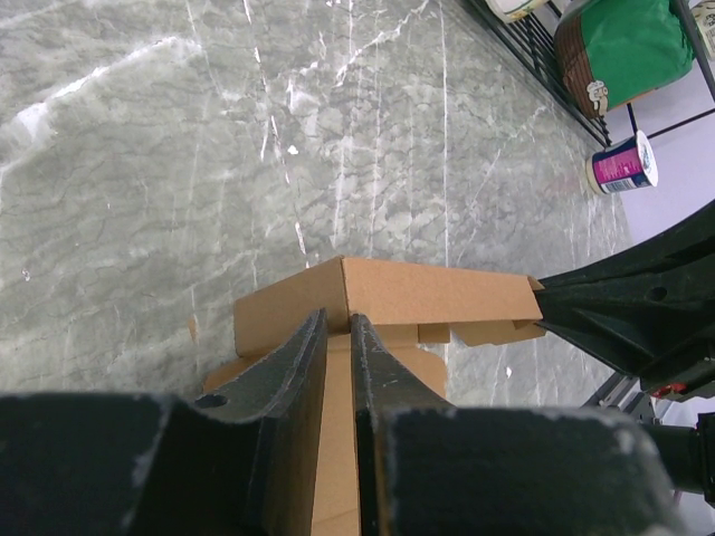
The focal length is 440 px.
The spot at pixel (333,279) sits 152 mm from the camera.
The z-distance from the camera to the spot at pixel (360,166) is 284 mm.
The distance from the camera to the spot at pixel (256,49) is 245 mm.
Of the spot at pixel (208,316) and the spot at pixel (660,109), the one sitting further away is the spot at pixel (660,109).
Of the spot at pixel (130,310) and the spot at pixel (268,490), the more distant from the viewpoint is the spot at pixel (130,310).
